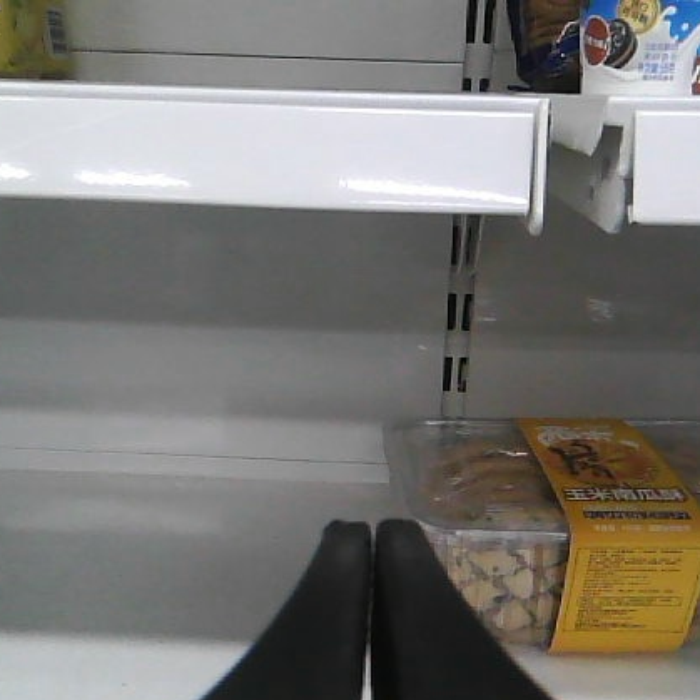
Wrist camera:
Input: For alignment with the yellow label @ [640, 535], would you move the gripper left or right?
Output: Pretty sure it's right.
Input: The yellow label @ [640, 535]: how far in front of the fingers, along the direction the hand points?
Output: 25.4 cm or so.
